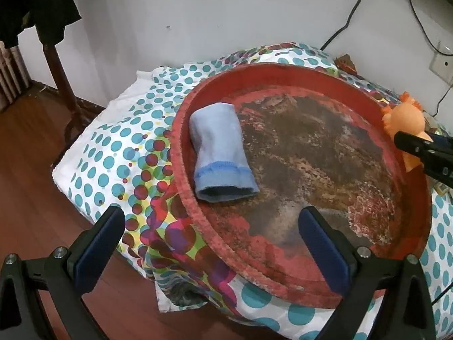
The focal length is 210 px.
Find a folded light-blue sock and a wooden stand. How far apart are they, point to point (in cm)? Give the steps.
Folded light-blue sock: pixel (221, 152), depth ~ 16.4 cm
Wooden stand: pixel (60, 75), depth ~ 65.0 cm
Difference across the image ~ 70.6 cm
Depth difference = 65.0 - 16.4 = 48.6 cm
Straight-line distance = sqrt(difference across the image**2 + depth difference**2) = sqrt(70.6**2 + 48.6**2) = 85.7 cm
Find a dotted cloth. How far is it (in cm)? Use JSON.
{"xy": [118, 149], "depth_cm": 35.3}
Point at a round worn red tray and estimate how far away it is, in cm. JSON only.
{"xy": [279, 75], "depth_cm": 30.1}
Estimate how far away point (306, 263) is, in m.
0.14
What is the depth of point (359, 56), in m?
0.36
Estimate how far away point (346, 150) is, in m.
0.23
